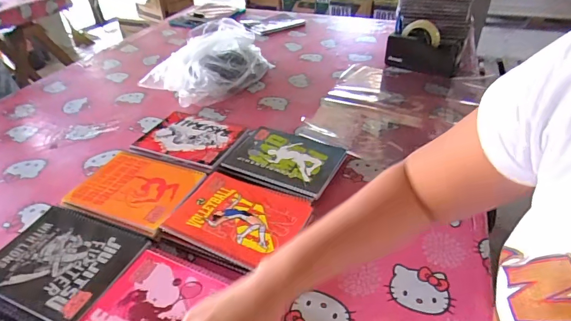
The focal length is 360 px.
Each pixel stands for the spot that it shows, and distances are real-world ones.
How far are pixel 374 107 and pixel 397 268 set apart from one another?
0.479 metres

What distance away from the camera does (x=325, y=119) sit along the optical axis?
2.718ft

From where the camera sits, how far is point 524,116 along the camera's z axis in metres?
0.257

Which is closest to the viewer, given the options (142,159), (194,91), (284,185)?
(284,185)

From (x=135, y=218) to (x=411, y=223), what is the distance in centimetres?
42.1

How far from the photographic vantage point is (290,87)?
3.288 feet

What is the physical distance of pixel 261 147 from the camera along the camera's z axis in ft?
2.378

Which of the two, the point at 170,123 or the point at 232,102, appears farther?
the point at 232,102

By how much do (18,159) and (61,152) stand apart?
85mm

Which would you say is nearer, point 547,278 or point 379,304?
point 547,278

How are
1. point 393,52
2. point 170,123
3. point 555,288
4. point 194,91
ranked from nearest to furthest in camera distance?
point 555,288 → point 170,123 → point 194,91 → point 393,52

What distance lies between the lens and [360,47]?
1.234m

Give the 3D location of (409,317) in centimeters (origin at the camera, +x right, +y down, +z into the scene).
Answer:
(16.3, 20.7, 47.5)

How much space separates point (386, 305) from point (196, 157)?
42.7 cm

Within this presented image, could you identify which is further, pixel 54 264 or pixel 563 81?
pixel 54 264

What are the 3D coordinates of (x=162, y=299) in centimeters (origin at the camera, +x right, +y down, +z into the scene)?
(-15.9, 18.1, 46.9)

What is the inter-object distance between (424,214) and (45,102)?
101.0cm

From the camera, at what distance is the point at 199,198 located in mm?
612

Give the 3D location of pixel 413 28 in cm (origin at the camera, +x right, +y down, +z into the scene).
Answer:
(36.2, -37.5, 102.3)

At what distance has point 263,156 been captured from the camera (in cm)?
70.0

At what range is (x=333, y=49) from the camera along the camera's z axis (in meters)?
1.223

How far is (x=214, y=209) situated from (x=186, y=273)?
0.123 meters

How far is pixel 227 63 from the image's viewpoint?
0.989 meters
